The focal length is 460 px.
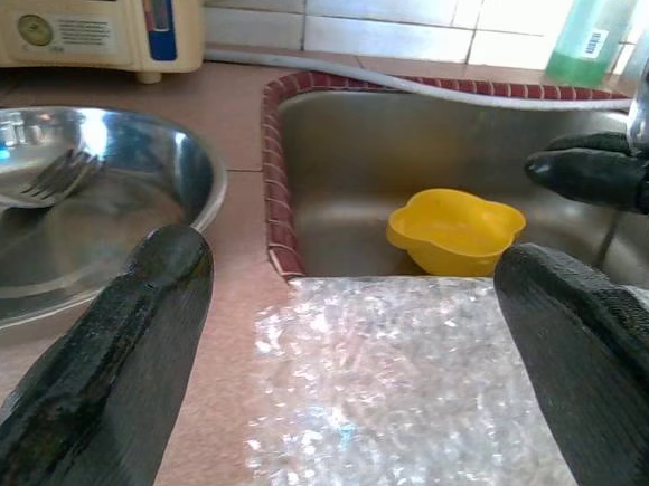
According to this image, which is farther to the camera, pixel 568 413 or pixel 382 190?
pixel 382 190

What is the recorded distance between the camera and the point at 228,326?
17.5cm

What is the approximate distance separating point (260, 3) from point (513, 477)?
470 mm

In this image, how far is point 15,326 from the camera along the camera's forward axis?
155 mm

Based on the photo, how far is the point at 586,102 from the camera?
46.9cm

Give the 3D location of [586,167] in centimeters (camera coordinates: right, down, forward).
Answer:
(12.5, -3.6, 21.2)

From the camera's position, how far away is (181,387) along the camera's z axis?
0.274 ft

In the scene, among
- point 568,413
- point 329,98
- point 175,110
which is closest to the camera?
point 568,413

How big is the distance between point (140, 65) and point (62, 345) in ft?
1.009

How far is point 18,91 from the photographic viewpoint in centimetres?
31.8

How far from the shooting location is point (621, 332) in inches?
2.61

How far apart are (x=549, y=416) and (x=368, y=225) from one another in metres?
0.388

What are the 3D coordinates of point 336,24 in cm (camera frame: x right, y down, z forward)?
(1.3, -23.5, 47.8)

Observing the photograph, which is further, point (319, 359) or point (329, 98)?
point (329, 98)

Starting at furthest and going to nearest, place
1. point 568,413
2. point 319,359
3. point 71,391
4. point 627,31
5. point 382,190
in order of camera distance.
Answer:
point 627,31, point 382,190, point 319,359, point 568,413, point 71,391

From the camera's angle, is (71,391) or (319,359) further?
(319,359)

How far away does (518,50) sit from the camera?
1.742 ft

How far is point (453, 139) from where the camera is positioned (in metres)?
0.468

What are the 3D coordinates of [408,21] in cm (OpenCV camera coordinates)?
(9.3, -24.5, 49.0)

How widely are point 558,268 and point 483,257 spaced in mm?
332

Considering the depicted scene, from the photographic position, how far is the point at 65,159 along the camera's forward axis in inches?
9.09

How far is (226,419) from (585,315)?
0.108 meters
